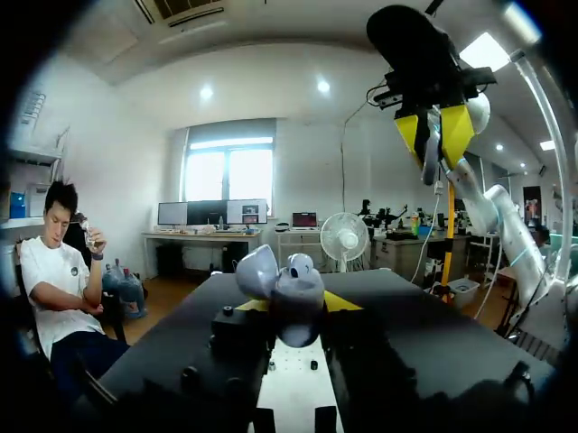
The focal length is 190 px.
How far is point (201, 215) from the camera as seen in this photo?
7.899 ft

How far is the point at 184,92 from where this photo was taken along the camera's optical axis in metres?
1.704

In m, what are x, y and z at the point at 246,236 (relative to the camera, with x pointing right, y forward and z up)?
(-0.563, 2.030, -0.177)

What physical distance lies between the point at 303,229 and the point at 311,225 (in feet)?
0.877

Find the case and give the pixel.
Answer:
(279, 280)

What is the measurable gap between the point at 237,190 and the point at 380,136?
8.354 ft

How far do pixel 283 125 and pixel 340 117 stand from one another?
0.930m

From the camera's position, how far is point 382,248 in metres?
1.622

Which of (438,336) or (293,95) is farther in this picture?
(293,95)

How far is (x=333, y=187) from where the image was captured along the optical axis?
282.9 centimetres

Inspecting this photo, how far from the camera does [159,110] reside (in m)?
1.882

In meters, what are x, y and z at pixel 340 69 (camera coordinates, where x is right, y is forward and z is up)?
(0.490, 1.605, 1.706)

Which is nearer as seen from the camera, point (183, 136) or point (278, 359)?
point (278, 359)

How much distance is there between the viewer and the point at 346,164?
2.822 meters

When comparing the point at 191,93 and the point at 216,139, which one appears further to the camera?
the point at 216,139

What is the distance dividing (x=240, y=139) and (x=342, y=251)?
250.7 centimetres

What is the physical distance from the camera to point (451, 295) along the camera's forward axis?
732 millimetres

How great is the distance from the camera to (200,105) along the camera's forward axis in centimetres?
208.7
